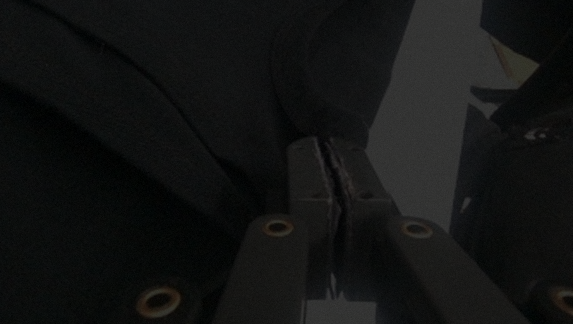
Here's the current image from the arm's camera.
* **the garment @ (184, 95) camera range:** 131 mm
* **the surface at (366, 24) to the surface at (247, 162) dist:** 125 mm
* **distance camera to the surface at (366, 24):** 208 mm
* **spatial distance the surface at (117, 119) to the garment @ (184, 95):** 30 mm
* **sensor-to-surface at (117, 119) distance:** 107 mm
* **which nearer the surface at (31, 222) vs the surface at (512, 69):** The surface at (31, 222)
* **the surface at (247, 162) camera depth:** 129 mm
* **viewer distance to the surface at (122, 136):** 104 mm
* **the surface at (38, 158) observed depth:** 95 mm
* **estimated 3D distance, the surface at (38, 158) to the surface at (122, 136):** 21 mm
